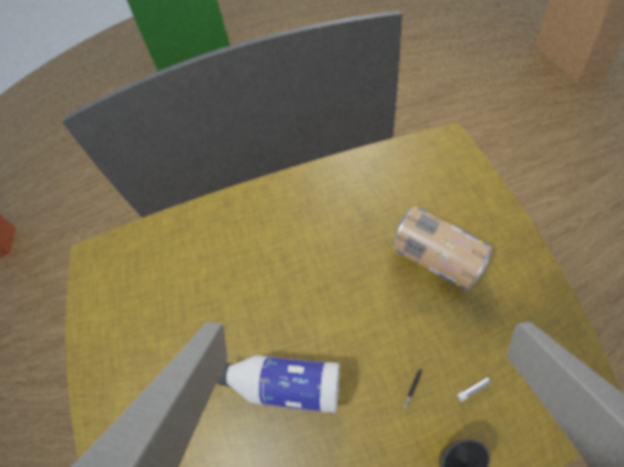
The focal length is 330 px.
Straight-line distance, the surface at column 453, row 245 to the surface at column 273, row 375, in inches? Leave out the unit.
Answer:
10
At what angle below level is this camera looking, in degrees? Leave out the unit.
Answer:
60
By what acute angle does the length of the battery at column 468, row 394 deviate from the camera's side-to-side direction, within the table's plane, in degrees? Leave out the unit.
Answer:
20
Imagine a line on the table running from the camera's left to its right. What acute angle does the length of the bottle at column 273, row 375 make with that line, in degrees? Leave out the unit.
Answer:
6
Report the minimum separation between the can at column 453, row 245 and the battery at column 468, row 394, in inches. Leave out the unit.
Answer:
5
